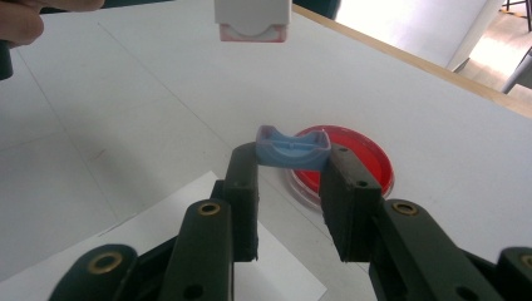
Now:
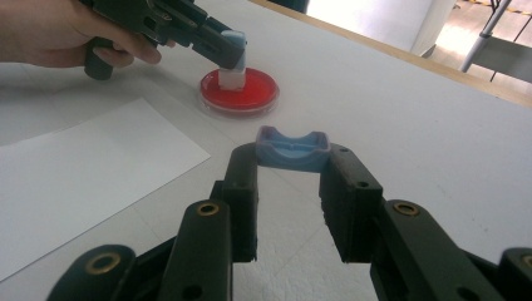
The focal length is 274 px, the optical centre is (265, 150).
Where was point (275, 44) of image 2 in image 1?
[354, 82]
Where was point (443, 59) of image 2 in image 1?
[475, 74]
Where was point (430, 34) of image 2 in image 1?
[467, 48]
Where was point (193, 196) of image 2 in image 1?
out of view
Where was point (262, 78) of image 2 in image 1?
[367, 146]
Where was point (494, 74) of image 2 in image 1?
out of view
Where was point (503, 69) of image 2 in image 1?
out of view
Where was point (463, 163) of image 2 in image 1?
out of view
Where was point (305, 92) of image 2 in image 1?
[415, 163]
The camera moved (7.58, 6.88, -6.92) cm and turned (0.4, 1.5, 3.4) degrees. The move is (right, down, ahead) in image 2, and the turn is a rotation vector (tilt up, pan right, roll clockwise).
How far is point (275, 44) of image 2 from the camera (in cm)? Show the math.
Match in image 1: (354, 82)
Lens distortion: small
Corrected for the turn = (354, 82) rotated by (-0.4, -1.5, -3.4) degrees = (342, 80)
Shift in x = 342 - 275 = 67 px
Pixels from centre = 342 - 265 = 77 px
Depth = (focal length * move right - pixels from centre * move ahead) / shift = (274 * 7.58 - 77 * (-6.92)) / 67 = (2076.92 - (-532.84)) / 67 = 2609.76 / 67 = 39.0 cm
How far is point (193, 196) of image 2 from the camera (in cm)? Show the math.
Match in image 1: out of view, so can't triangulate
Estimated depth: about 18.6 cm
